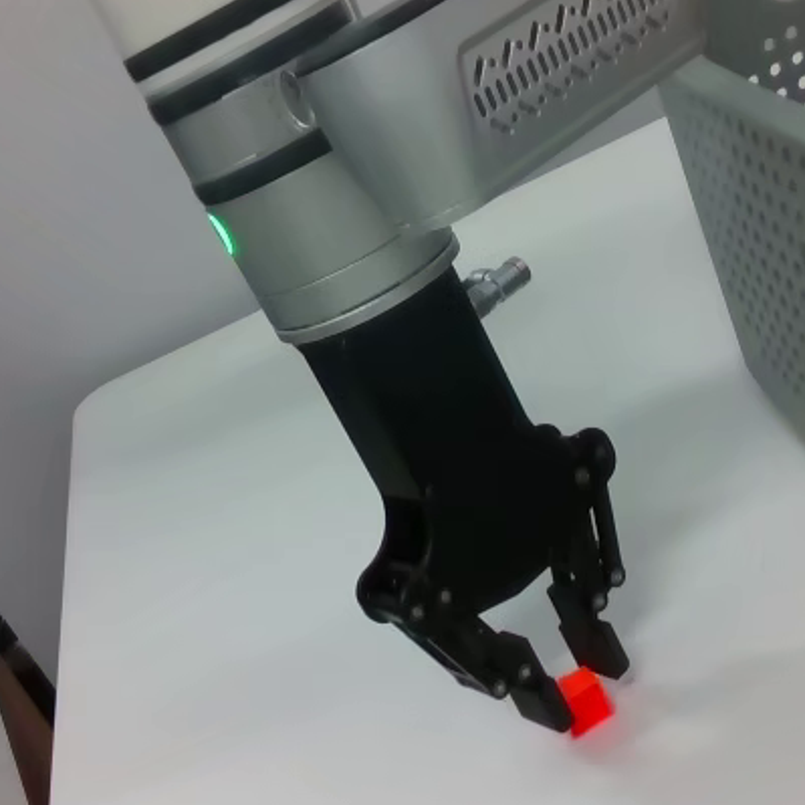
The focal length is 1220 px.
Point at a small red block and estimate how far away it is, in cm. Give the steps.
Location: (590, 701)
Opposite edges: (569, 673), (596, 727)
Size in pixels = √((596 − 569)² + (727 − 673)²) = 60 px
Actual size ≈ 2.1 cm
Depth = focal length × actual size ÷ size in pixels = 1220 × 2.1 ÷ 60 = 42.7 cm
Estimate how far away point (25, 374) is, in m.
0.816
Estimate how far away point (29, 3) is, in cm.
71.7
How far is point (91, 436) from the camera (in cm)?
75.2
